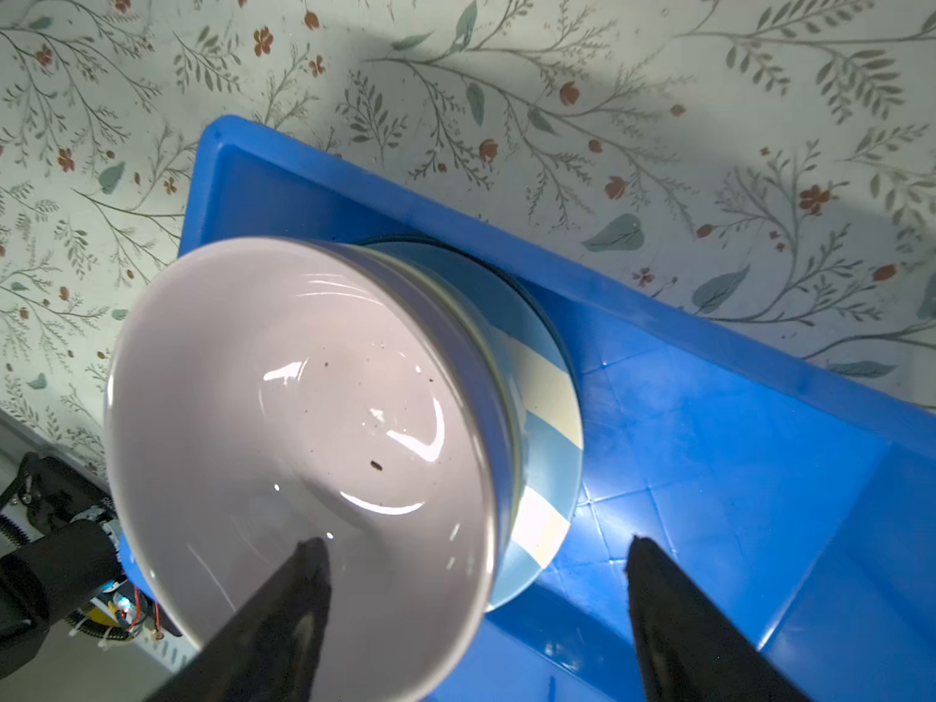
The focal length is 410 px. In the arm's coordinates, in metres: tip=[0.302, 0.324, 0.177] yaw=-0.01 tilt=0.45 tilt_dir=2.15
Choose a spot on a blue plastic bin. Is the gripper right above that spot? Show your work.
Blue plastic bin: pixel (883, 542)
Spot straight below the gripper: (495, 518)
Offset right in the picture ≈ 0.159 m
Offset up in the picture ≈ -0.052 m
Picture right, in the arm's axes = (cos(yaw), sin(yaw)) = (cos(-0.01), sin(-0.01)) = (1.000, -0.010)
Picture up, in the arm's axes = (-sin(yaw), cos(yaw)) = (0.010, 1.000)
Move = offset right × picture right + offset up × picture up = 0.159 × (1.000, -0.010) + (-0.052) × (0.010, 1.000) = (0.158, -0.054) m
Target = tip + move = (0.302, 0.324) + (0.158, -0.054) = (0.460, 0.270) m
Distance to move = √(0.158² + (-0.054)²) = 0.167 m
Lined up (within 0.02 m)? 0.167 ≥ 0.02, so no
